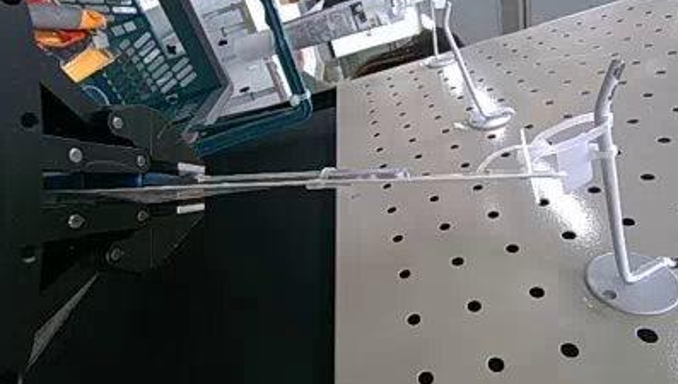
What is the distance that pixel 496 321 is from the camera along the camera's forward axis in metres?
0.16

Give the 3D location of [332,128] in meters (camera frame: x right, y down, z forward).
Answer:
(-0.008, -0.075, 0.442)

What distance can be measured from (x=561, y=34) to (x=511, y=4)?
405.5 centimetres

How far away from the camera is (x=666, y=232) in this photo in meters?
0.17

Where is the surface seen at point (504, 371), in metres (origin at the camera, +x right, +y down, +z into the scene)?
(0.066, 0.072, 0.146)

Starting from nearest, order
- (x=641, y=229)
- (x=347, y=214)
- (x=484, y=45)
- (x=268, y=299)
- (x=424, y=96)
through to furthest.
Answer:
1. (x=641, y=229)
2. (x=268, y=299)
3. (x=347, y=214)
4. (x=424, y=96)
5. (x=484, y=45)

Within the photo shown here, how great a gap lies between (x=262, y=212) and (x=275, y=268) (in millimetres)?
75

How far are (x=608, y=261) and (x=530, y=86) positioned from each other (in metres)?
0.22

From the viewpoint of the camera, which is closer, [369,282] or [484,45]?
[369,282]

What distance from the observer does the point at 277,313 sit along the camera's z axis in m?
0.22

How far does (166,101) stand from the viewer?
1.499 feet

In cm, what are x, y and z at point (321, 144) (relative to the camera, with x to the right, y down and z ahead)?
(-1.9, -5.2, 40.8)

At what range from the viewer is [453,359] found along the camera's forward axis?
0.511ft

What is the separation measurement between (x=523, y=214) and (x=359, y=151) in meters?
0.16

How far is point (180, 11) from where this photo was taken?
0.40 meters

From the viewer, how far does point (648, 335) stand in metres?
0.14

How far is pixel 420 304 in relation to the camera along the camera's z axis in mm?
182

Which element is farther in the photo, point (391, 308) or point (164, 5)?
point (164, 5)

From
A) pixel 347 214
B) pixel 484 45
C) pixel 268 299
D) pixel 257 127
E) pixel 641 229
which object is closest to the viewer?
pixel 641 229

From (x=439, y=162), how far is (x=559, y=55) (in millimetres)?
210

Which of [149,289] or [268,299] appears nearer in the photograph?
[268,299]

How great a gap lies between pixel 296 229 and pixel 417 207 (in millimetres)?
96

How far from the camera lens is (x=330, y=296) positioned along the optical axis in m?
0.22
